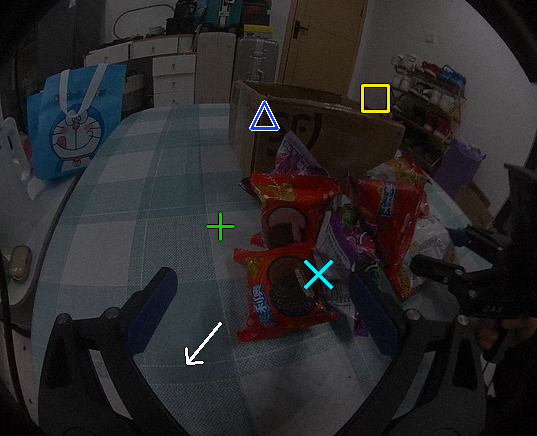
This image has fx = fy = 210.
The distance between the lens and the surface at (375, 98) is 245 centimetres.
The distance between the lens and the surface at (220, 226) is 25 centimetres.
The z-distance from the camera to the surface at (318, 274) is 17 centimetres.
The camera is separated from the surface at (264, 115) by 21 centimetres.
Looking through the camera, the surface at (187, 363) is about 13 centimetres away.
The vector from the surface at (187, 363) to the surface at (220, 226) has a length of 16 centimetres.
